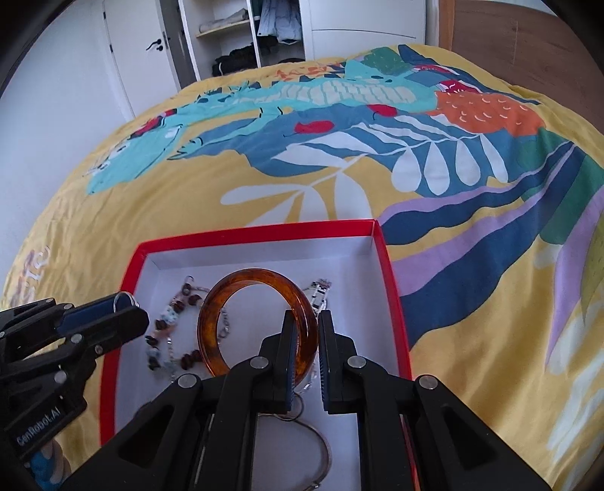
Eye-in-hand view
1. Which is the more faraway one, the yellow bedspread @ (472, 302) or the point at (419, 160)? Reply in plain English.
Of the yellow bedspread @ (472, 302) and the point at (419, 160), the one sitting further away is the point at (419, 160).
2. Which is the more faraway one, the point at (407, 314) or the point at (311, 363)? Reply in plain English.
Of the point at (407, 314) and the point at (311, 363), the one sitting further away is the point at (407, 314).
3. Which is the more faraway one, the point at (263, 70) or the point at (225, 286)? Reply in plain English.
Of the point at (263, 70) and the point at (225, 286), the one sitting further away is the point at (263, 70).
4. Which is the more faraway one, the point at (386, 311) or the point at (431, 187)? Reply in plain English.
Of the point at (386, 311) and the point at (431, 187), the one sitting further away is the point at (431, 187).
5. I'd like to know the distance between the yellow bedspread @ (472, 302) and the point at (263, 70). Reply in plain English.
The vector from the yellow bedspread @ (472, 302) to the point at (263, 70) has a length of 42.1 inches.
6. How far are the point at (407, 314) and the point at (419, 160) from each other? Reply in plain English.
The estimated distance from the point at (419, 160) to the point at (407, 314) is 7.7 inches.
